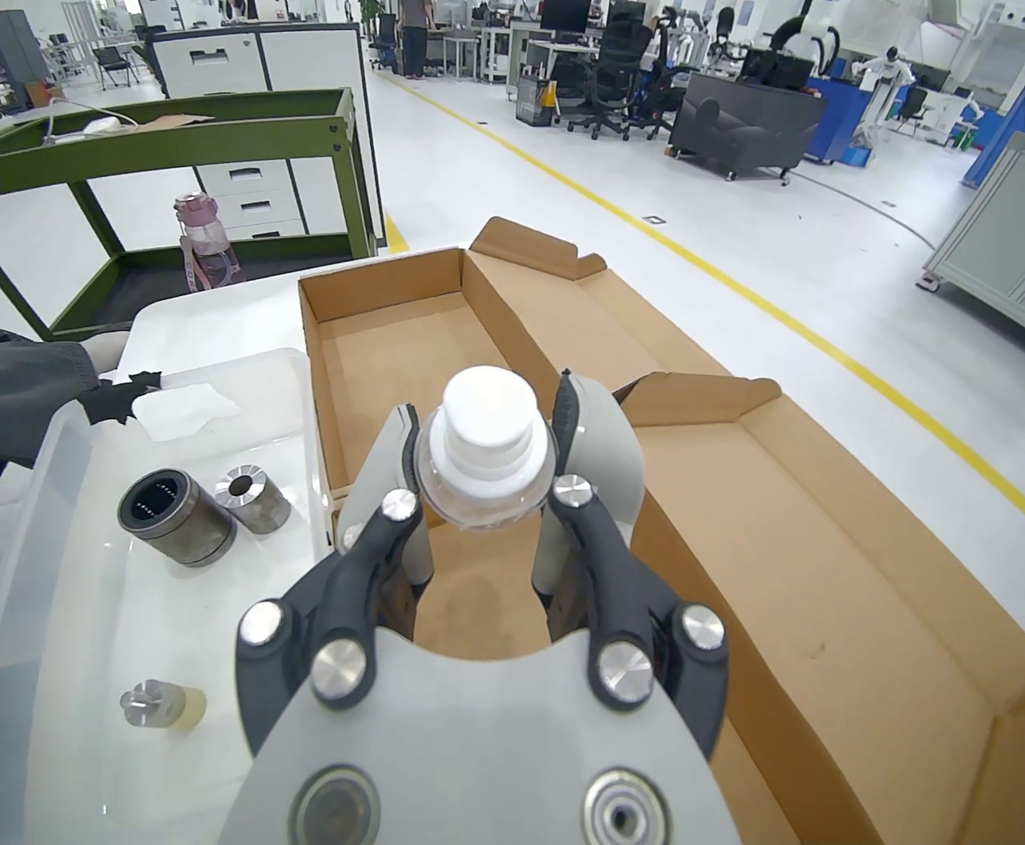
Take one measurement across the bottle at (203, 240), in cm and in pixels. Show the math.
Actual span ≈ 9.3 cm
Edges: (182, 245), (225, 235)
Span in the image = √((225 - 182)² + (245 - 235)²) = 44 px
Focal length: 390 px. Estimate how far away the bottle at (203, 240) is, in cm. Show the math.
Distance = focal length · actual span / span in the image = 390 · 9.3 / 44 = 82.4 cm
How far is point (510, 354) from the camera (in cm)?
44.4
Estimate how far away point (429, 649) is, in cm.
26.3
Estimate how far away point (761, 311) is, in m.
1.662
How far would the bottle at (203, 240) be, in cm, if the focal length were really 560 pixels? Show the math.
Distance = focal length · actual span / span in the image = 560 · 9.3 / 44 = 118.4 cm
